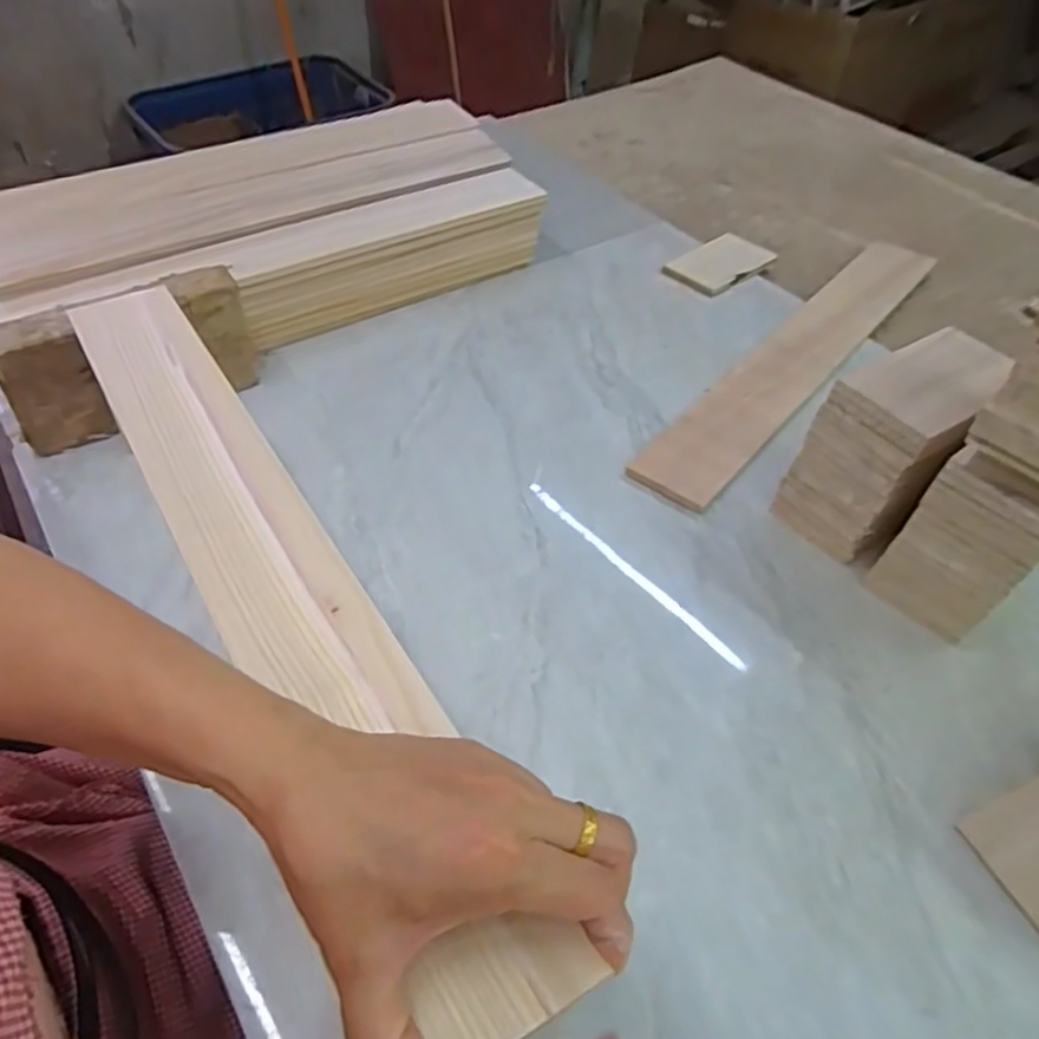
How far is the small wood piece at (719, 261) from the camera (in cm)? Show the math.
Endpoints: (661, 269), (776, 256)
Real size ≈ 13.5 cm
Apparent size = √((776 − 661)² + (269 − 256)²) = 116 px
Focal length ≈ 710 px
Distance = focal length × real size / apparent size = 710 × 13.5 / 116 = 82.6 cm
